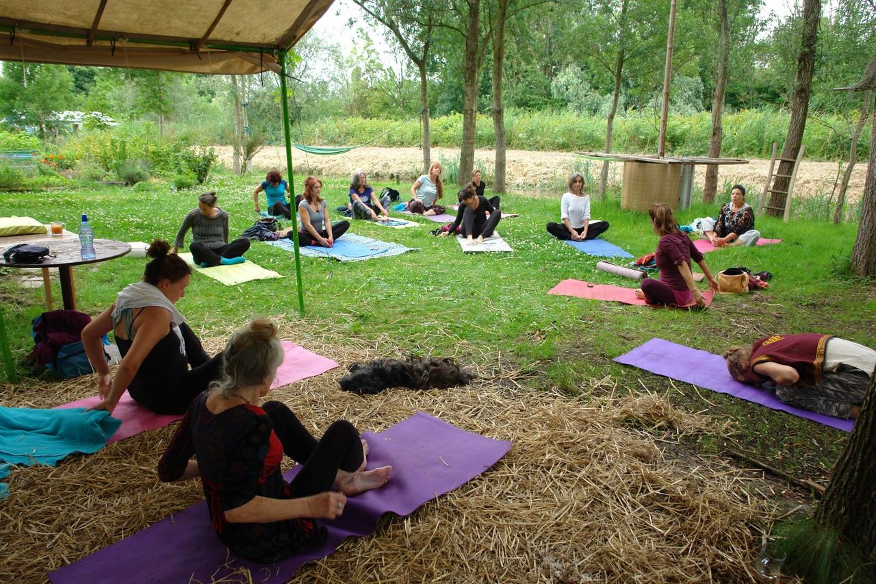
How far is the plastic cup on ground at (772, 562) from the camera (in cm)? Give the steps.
Endpoints: (777, 545), (763, 578)
True size ~ 14.4 cm
Size in pixels = sqrt((777 - 763)**2 + (578 - 545)**2) = 36 px
Focal length ~ 580 px
Distance from the camera = focal length * true size / size in pixels = 580 * 14.4 / 36 = 232.0 cm
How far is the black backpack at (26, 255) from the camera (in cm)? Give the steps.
Endpoints: (3, 254), (50, 253)
True size ~ 35.0 cm
Size in pixels = sqrt((50 - 3)**2 + (254 - 253)**2) = 47 px
Distance from the camera = focal length * true size / size in pixels = 580 * 35.0 / 47 = 431.9 cm
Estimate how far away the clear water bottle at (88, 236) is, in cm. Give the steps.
Endpoints: (83, 213), (88, 260)
True size ~ 37.8 cm
Size in pixels = sqrt((88 - 83)**2 + (260 - 213)**2) = 47 px
Distance from the camera = focal length * true size / size in pixels = 580 * 37.8 / 47 = 466.5 cm
